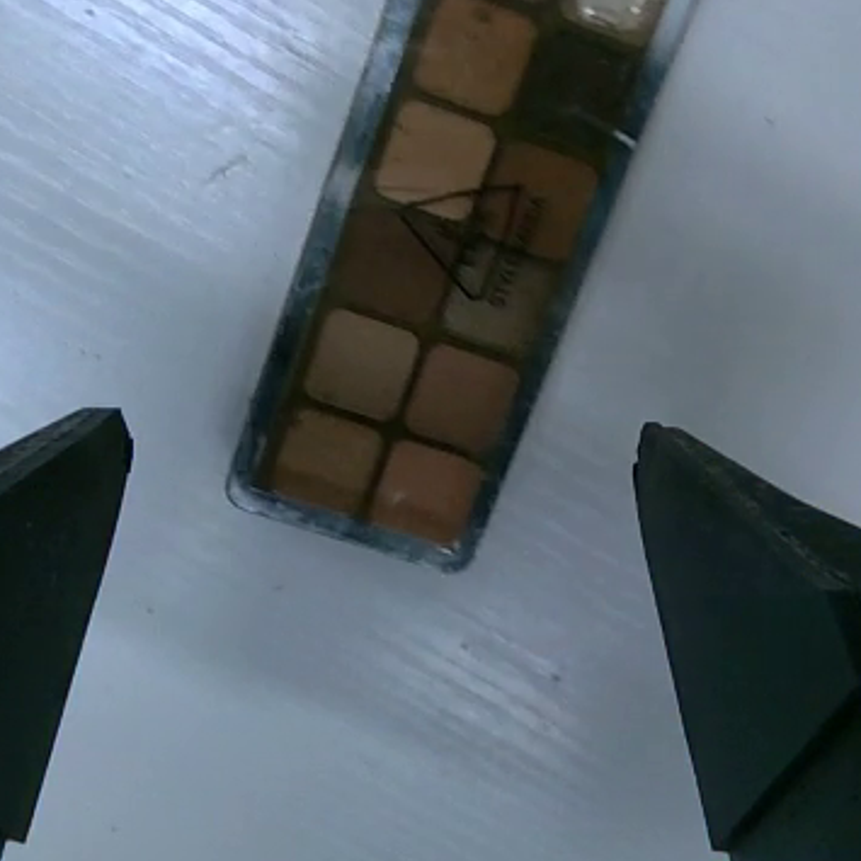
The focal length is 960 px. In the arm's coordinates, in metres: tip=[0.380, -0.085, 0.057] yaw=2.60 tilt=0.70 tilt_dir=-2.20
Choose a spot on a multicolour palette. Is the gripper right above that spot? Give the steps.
Multicolour palette: pixel (534, 23)
Going straight down, the gripper lands at: (368, 379)
Error right in the image ≈ 0.031 m
Error up in the image ≈ 0.067 m
Image right, in the arm's axes = (cos(yaw), sin(yaw)) = (cos(2.60), sin(2.60)) = (-0.857, 0.516)
Image up, in the arm's axes = (-sin(yaw), cos(yaw)) = (-0.516, -0.857)
Move = error right × image right + error up × image up = 0.031 × (-0.857, 0.516) + 0.067 × (-0.516, -0.857) = (-0.061, -0.041) m
New position = tip + move = (0.380, -0.085) + (-0.061, -0.041) = (0.319, -0.126) m
Distance to move = √((-0.061)² + (-0.041)²) = 0.073 m
Lined up (within 0.02 m)? 0.073 ≥ 0.02, so no
